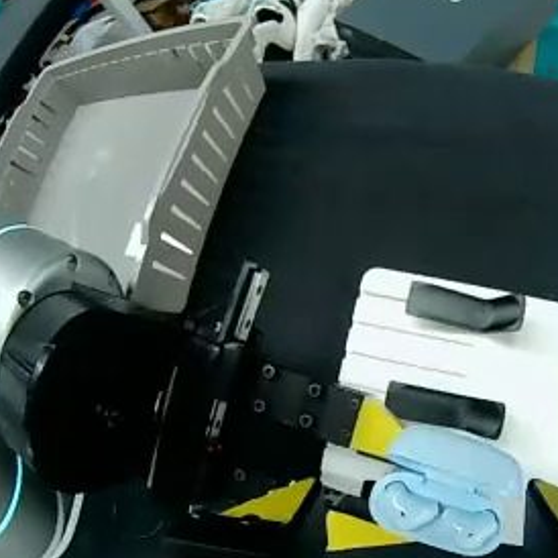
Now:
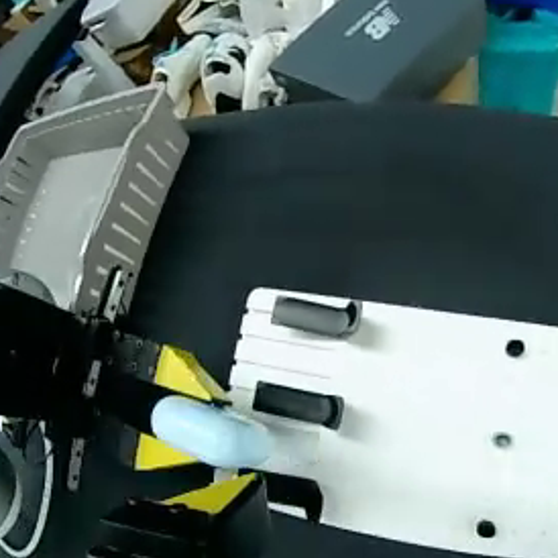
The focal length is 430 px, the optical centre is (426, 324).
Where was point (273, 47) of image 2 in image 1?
[328, 0]
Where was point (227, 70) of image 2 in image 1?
[279, 19]
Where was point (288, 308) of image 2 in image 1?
[426, 297]
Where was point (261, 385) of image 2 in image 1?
[396, 386]
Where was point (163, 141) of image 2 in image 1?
[241, 85]
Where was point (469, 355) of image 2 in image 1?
out of view
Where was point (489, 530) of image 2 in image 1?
out of view
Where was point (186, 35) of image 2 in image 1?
out of view
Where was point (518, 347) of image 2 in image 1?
out of view
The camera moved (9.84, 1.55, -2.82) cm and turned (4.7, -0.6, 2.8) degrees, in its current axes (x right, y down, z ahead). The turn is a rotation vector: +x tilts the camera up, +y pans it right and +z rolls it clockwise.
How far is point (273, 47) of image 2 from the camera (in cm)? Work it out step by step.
In image 1: (328, 0)
Lens distortion: too large to triangulate
Depth ≈ 65.8 cm
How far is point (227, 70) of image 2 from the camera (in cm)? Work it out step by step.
In image 1: (279, 19)
Lens distortion: too large to triangulate
Depth ≈ 62.6 cm
